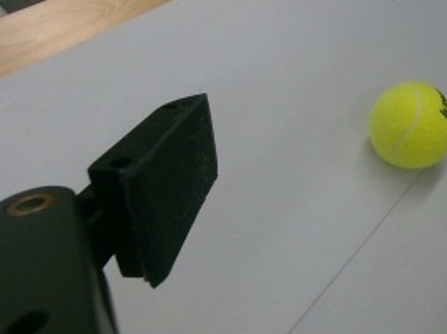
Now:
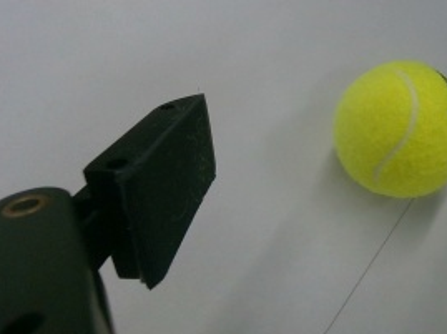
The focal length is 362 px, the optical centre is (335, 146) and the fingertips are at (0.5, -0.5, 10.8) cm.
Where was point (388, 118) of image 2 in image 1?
[402, 113]
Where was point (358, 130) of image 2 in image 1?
[384, 121]
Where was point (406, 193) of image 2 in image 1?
[414, 164]
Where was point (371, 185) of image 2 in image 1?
[391, 158]
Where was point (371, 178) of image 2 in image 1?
[392, 152]
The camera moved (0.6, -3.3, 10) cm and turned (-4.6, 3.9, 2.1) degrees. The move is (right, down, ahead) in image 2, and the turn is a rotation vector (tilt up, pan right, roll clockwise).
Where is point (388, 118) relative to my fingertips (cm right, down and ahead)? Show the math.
Same point in image 1: (402, 113)
Lens distortion: small
Without the rotation = (402, 113) rotated by (4.6, -3.9, -2.1) degrees = (376, 82)
Disparity in y = 82 - 118 = -36 px
Pixels from centre = 82 - 146 = -64 px
Depth = (focal length * move down - pixels from centre * move ahead) / disparity = (362 * (-3.3) - (-64) * 10) / (-36) = (-1194.6 - (-640)) / (-36) = -554.6 / (-36) = 15.4 cm
Right of the camera = (x - centre x) * depth / focal length = (388 - 335) * 15.4 / 362 = 2.3 cm
Down from the camera = (y - centre y) * depth / focal length = (118 - 146) * 15.4 / 362 = -1.2 cm
Offset = (right, down, depth) - fingertips = (2.3, -1.2, 15.4) - (0.5, -0.5, 10.8) = (1.8, -0.7, 4.6) cm
Would closing now pinch that exact spot? no
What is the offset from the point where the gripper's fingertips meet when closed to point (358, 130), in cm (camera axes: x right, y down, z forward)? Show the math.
Same point in image 1: (384, 121)
Lens distortion: small
Without the rotation = (384, 121) rotated by (4.6, -3.9, -2.1) degrees = (358, 90)
Disparity in y = 90 - 130 = -40 px
Pixels from centre = 90 - 146 = -56 px
Depth = (focal length * move down - pixels from centre * move ahead) / disparity = (362 * (-3.3) - (-56) * 10) / (-40) = (-1194.6 - (-560)) / (-40) = -634.6 / (-40) = 15.9 cm
Right of the camera = (x - centre x) * depth / focal length = (358 - 335) * 15.9 / 362 = 1.0 cm
Down from the camera = (y - centre y) * depth / focal length = (130 - 146) * 15.9 / 362 = -0.7 cm
Offset = (right, down, depth) - fingertips = (1.0, -0.7, 15.9) - (0.5, -0.5, 10.8) = (0.5, -0.2, 5.1) cm
Would closing now pinch that exact spot? no
